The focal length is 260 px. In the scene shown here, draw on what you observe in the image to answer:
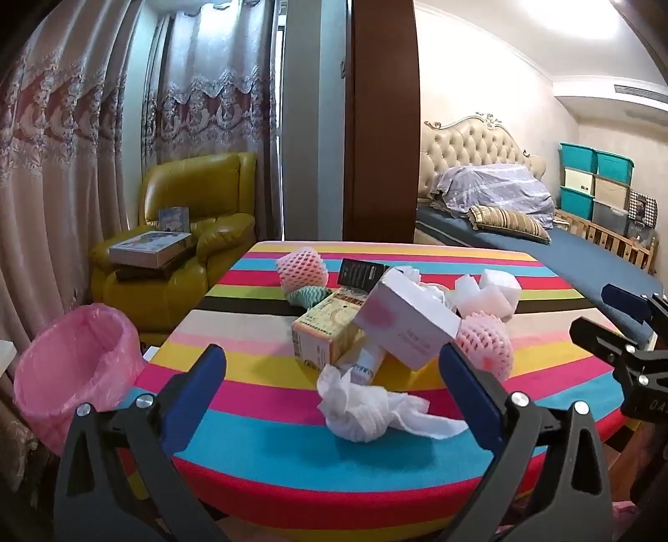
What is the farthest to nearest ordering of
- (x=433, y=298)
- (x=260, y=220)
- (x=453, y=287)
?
(x=260, y=220) → (x=453, y=287) → (x=433, y=298)

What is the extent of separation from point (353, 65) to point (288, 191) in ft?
3.852

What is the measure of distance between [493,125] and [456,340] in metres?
2.901

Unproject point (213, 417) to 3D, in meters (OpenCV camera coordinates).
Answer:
(-0.124, 0.147, 0.213)

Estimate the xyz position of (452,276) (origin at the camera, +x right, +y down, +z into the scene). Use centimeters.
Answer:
(25.2, 0.4, 50.7)

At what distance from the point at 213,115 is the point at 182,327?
1.981 m

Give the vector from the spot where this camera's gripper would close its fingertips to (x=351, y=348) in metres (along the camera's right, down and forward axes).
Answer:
(0.020, 0.050, 0.151)

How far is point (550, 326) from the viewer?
32.8cm

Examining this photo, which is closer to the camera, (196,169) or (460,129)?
(196,169)

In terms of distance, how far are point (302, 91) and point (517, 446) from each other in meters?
2.025

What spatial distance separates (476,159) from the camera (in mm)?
2114

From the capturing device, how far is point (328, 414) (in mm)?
194

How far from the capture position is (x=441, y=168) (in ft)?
6.899

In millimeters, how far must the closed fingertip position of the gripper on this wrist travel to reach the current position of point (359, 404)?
96

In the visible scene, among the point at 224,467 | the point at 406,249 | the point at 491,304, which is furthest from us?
the point at 406,249

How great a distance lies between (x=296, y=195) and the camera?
1.817 meters

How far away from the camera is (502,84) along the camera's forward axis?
184.2 centimetres

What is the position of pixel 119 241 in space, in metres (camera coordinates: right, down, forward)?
(-1.239, -0.188, 1.093)

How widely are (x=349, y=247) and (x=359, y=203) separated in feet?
1.119

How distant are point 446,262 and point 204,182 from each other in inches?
62.95

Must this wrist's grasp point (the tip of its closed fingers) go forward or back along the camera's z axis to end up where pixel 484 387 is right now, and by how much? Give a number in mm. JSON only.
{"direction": "back", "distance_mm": 56}

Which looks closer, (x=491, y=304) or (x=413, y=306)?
(x=413, y=306)

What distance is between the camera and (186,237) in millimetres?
1235

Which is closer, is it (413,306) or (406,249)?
(413,306)

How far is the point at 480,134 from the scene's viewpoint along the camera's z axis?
203.3 cm

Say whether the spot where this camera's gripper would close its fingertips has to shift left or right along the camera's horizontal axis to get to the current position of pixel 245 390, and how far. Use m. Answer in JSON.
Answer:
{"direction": "left", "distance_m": 0.098}

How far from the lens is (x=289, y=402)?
24.1cm
